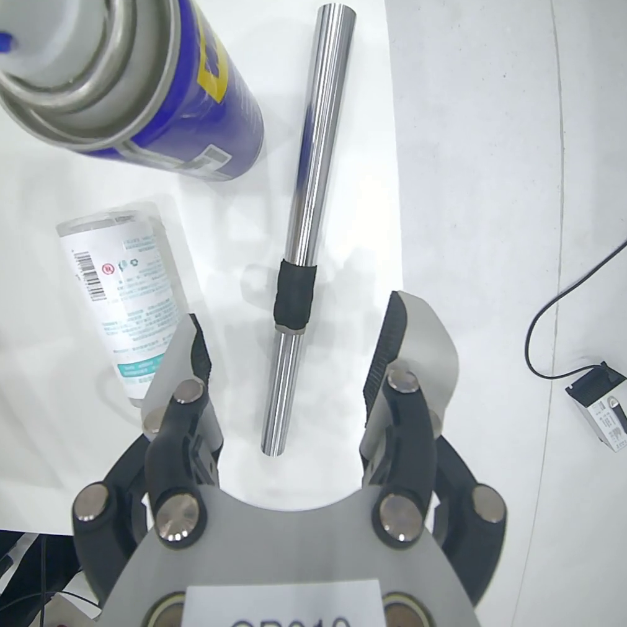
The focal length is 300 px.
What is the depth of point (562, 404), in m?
0.804
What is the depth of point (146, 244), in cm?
13.7
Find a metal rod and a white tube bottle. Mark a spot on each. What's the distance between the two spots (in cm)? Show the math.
Metal rod: at (312, 158), depth ≈ 13.4 cm
White tube bottle: at (126, 282), depth ≈ 13.1 cm
Difference across the image ≈ 9.9 cm
Depth difference = 13.4 − 13.1 = 0.3 cm
Total distance = √(difference across the image² + depth difference²) = √(9.9² + 0.3²) = 9.9 cm
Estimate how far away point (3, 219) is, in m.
0.158
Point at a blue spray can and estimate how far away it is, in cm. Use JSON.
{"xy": [164, 96], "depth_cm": 5.7}
